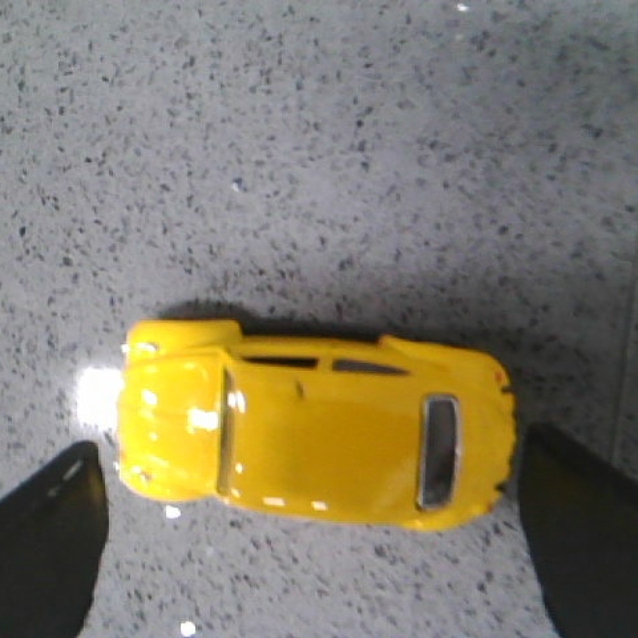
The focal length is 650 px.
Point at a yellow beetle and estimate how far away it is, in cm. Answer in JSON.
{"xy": [388, 431], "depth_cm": 14.8}
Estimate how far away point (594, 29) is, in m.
0.175
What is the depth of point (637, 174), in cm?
17.4
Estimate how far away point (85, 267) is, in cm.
19.6
